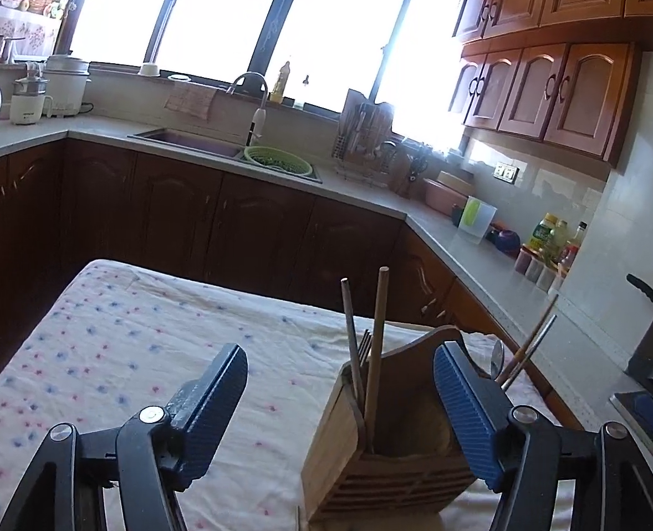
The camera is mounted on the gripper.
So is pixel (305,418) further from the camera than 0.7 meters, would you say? no
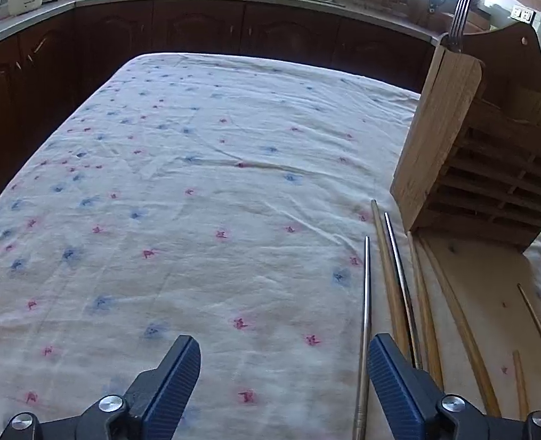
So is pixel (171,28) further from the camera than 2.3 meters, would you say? no
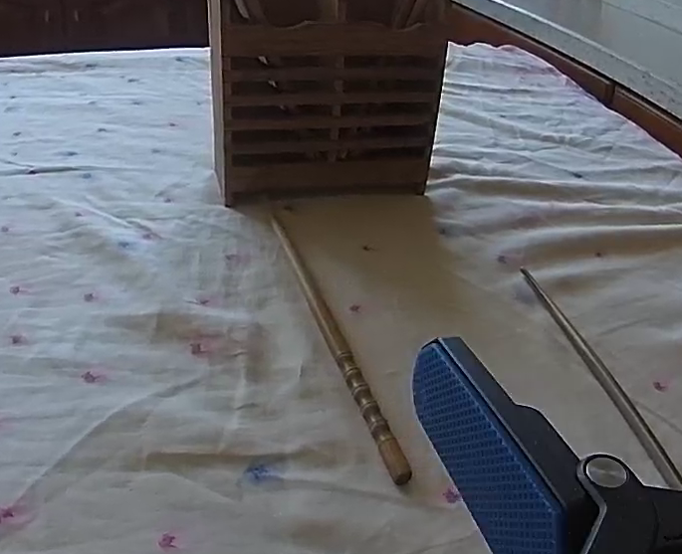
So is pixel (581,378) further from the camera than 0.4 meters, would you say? no
